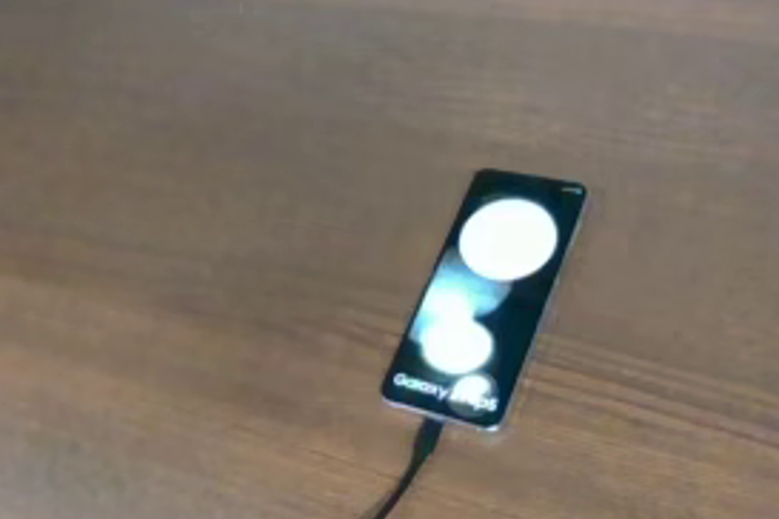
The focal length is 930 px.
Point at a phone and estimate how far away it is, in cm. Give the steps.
Location: (463, 343)
Endpoints: (432, 274), (539, 314)
Size in pixels = sqrt((539 - 432)^2 + (314 - 274)^2) = 114 px
Actual size ≈ 6.7 cm
Depth = focal length * actual size / size in pixels = 930 * 6.7 / 114 = 54.7 cm
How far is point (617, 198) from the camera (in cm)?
54.9
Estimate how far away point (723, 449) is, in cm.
46.1
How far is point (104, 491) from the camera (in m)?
0.535
